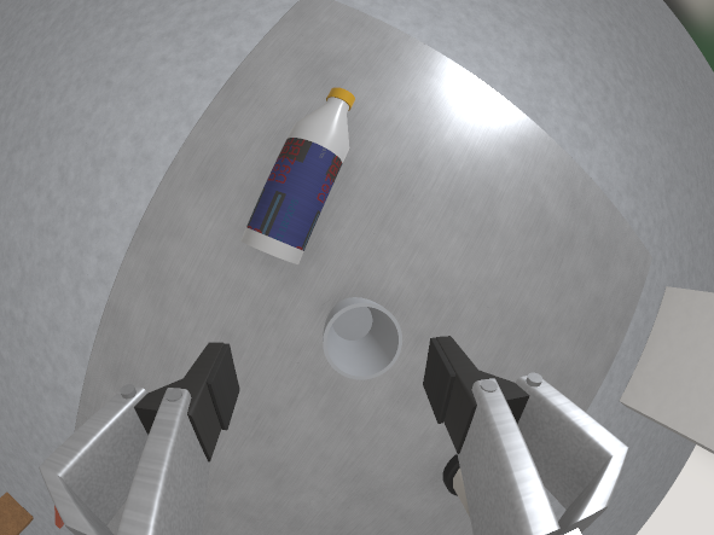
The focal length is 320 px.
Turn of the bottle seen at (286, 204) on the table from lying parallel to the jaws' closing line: 66°
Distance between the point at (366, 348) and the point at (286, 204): 17.0cm
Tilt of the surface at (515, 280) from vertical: 90°
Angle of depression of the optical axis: 83°
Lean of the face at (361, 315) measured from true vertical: 90°
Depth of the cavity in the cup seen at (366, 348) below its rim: 9.3cm
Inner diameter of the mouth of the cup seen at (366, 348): 6.3cm
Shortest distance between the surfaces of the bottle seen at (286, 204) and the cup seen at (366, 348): 5.7cm
